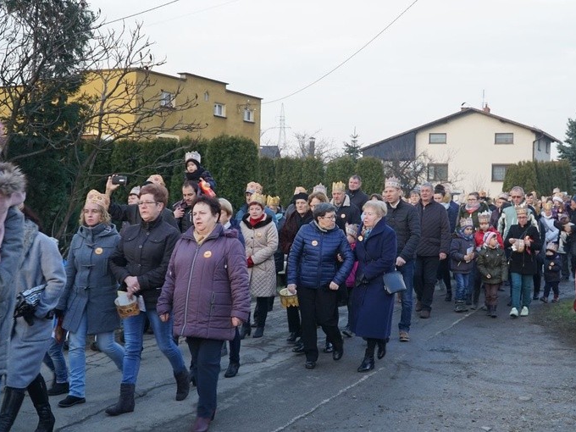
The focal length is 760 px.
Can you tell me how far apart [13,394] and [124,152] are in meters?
12.7

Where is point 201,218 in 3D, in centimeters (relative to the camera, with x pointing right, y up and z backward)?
(-73, -2, -640)

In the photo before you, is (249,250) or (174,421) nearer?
(174,421)

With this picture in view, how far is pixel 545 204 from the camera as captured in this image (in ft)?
56.8

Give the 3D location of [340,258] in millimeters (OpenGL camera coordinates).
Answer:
(610, -501, -8881)

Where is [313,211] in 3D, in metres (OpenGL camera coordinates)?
(0.30, 0.05, -8.91)

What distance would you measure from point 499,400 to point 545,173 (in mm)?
41370

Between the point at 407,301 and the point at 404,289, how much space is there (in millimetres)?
1751

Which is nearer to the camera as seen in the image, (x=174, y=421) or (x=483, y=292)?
(x=174, y=421)

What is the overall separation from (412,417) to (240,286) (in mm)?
1958

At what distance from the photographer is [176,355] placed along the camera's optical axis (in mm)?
7074

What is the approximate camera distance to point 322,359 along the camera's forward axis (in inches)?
361

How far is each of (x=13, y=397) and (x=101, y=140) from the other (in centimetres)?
599

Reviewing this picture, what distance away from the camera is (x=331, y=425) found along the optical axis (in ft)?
21.0

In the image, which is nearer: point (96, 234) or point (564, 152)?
point (96, 234)

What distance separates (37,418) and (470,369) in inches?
186

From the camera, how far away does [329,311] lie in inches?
345

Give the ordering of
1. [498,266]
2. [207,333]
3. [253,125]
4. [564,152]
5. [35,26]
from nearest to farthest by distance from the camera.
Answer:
1. [207,333]
2. [35,26]
3. [498,266]
4. [253,125]
5. [564,152]

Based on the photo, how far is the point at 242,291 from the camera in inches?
246

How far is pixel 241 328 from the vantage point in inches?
413

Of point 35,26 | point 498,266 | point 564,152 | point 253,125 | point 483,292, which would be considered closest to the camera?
point 35,26

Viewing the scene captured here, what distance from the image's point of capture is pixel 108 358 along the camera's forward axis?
353 inches

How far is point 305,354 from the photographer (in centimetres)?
924
